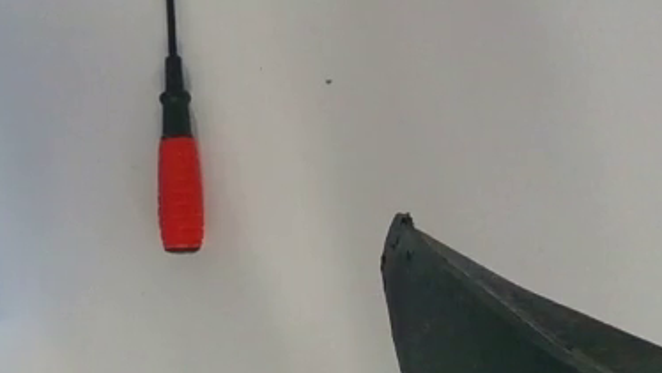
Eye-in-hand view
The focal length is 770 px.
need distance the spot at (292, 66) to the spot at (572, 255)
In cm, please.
16.0 centimetres

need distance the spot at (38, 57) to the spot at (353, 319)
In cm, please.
21.3 centimetres

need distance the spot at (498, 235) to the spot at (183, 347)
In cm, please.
16.5 centimetres

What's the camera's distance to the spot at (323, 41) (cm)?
38.7 centimetres

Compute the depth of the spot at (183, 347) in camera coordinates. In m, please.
0.391 metres

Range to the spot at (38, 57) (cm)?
38.5 centimetres

